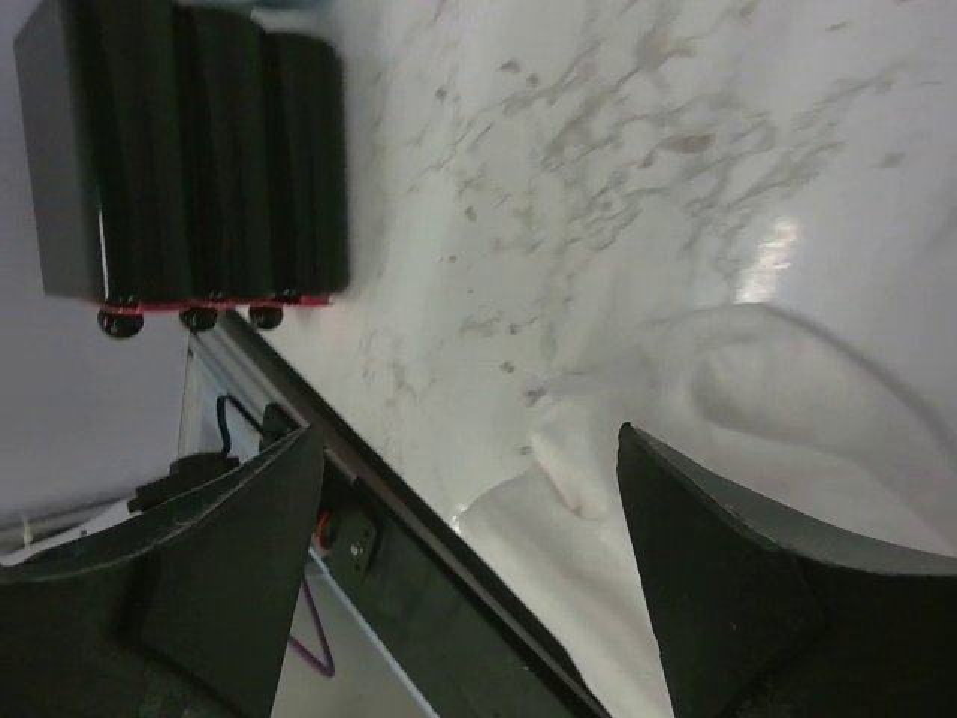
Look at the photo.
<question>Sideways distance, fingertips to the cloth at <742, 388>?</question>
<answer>5.1 inches right, roughly.</answer>
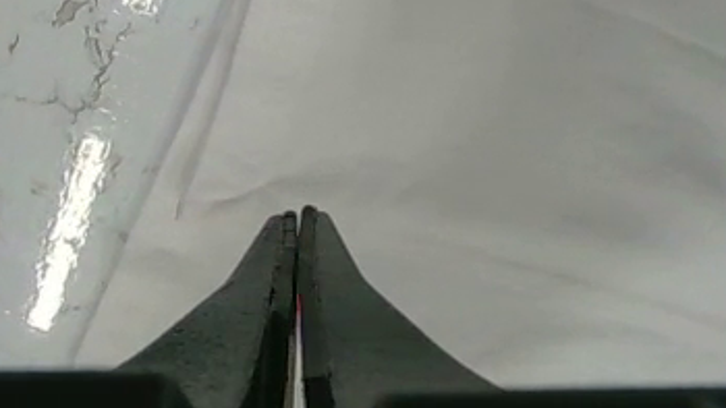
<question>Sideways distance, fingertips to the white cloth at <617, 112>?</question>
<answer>3.5 inches right, roughly.</answer>
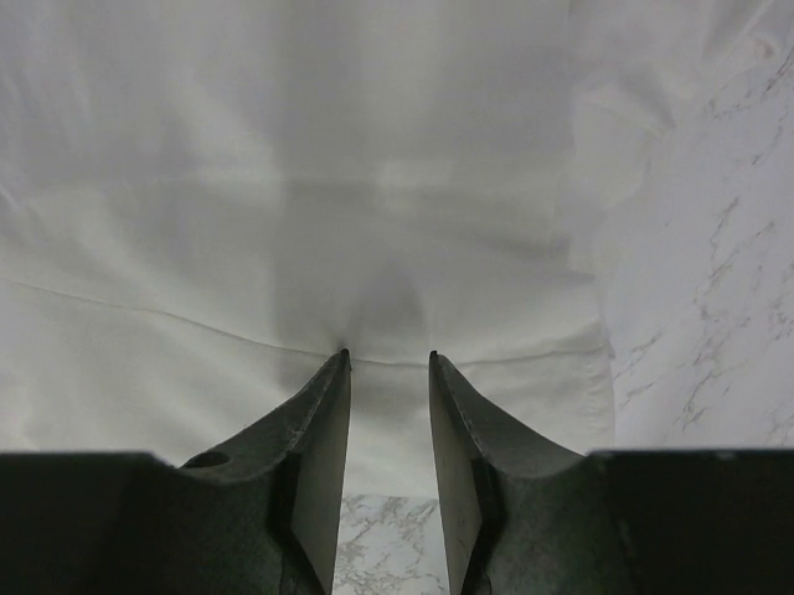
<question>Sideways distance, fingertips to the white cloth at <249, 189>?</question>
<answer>1.5 inches left, roughly.</answer>
